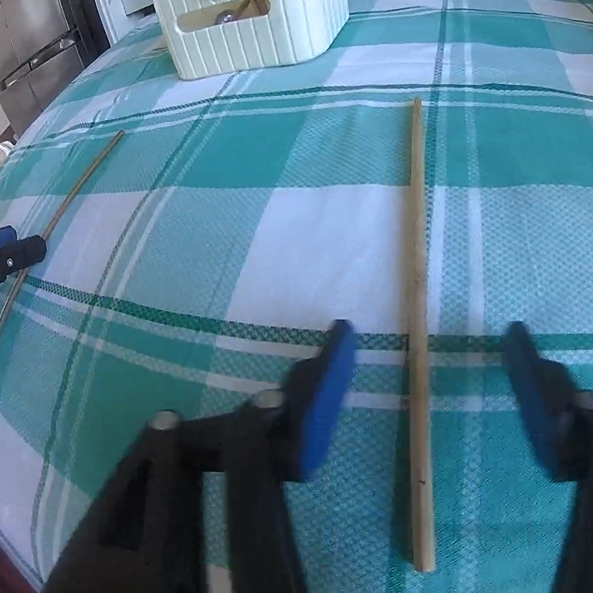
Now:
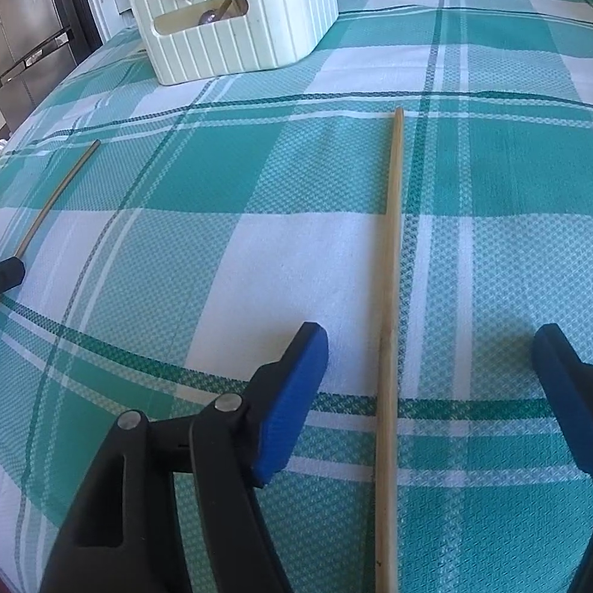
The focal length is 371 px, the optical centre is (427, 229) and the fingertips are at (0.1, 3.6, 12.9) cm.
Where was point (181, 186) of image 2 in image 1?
[212, 167]
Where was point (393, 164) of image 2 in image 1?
[415, 144]
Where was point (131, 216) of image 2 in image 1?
[165, 194]
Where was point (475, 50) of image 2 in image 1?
[478, 48]
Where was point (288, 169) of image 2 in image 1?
[316, 150]
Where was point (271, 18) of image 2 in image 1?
[291, 18]
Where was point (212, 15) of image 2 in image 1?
[228, 15]
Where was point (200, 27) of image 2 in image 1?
[223, 26]
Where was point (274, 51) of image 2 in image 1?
[293, 48]
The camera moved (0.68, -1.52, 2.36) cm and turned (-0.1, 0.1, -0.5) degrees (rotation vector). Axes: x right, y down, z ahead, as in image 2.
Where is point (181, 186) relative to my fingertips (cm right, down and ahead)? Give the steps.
In image 1: (212, 167)
Lens distortion: too large to triangulate
Estimated depth ≈ 16.8 cm
Right of the camera ≈ -13.4 cm
Down from the camera ≈ -2.4 cm
From the fingertips = (right, down, depth) − fingertips = (-13.4, -2.4, 16.8) − (0.1, 3.6, 12.9) = (-13.5, -6.0, 3.9) cm
If I closed now, would that point be between the fingertips? no
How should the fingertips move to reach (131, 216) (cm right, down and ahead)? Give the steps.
In image 1: (165, 194)
Lens distortion: too large to triangulate
Estimated depth ≈ 15.5 cm
Right of the camera ≈ -16.3 cm
Down from the camera ≈ -0.7 cm
From the fingertips = (right, down, depth) − fingertips = (-16.3, -0.7, 15.5) − (0.1, 3.6, 12.9) = (-16.4, -4.3, 2.6) cm
If I closed now, would that point be between the fingertips? no
